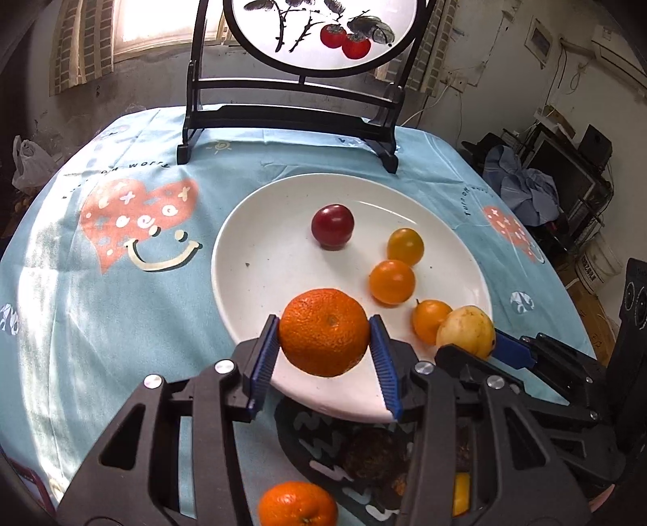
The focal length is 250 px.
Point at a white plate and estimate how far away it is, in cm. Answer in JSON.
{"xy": [268, 258], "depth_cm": 21.5}
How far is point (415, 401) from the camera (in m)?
0.064
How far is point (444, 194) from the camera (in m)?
0.387
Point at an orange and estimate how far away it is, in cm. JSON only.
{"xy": [324, 331], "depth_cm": 10.3}
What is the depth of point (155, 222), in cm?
21.2
